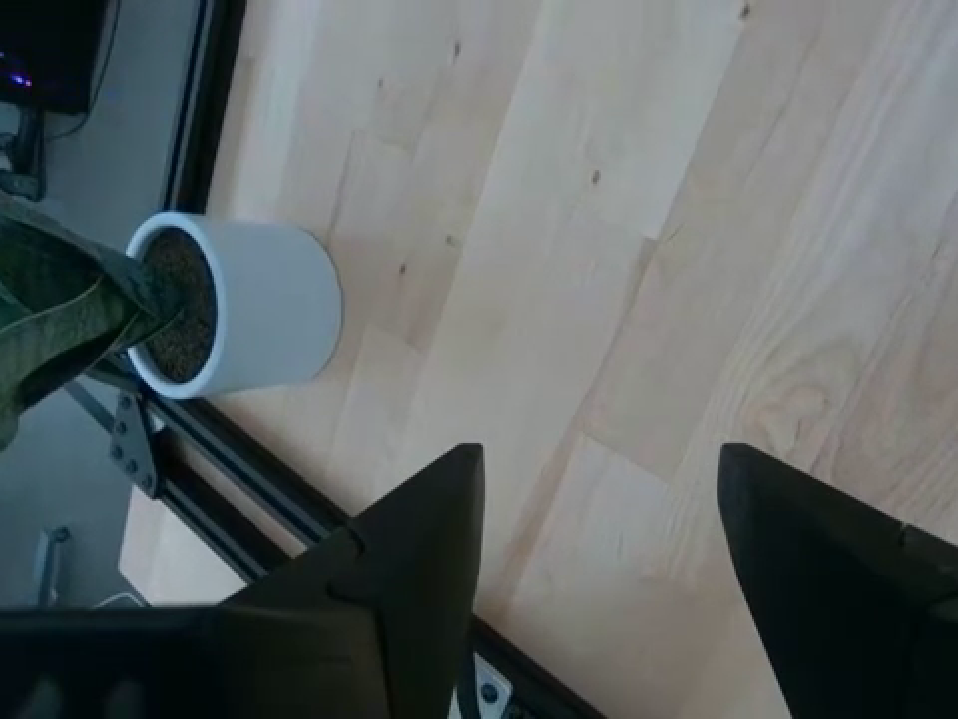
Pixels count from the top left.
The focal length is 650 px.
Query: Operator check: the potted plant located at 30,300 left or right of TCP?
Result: left
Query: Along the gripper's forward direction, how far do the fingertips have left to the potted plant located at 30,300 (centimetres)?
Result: 14.0 cm
